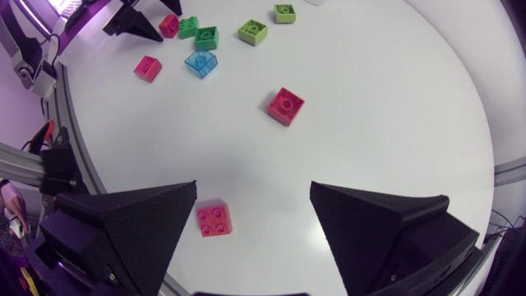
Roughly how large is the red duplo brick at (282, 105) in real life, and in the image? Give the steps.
True size ≈ 3.2 cm
Edges: (273, 99), (296, 114)
Apparent size = √((296 − 273)² + (114 − 99)²) = 27 px
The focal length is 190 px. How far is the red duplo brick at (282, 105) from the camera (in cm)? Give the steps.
Depth = focal length × true size ÷ apparent size = 190 × 3.2 ÷ 27 = 22.5 cm
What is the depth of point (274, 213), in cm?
19.8
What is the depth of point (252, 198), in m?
0.203
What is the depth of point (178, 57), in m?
0.254
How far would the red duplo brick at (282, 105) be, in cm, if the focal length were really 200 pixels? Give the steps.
Depth = focal length × true size ÷ apparent size = 200 × 3.2 ÷ 27 = 23.7 cm
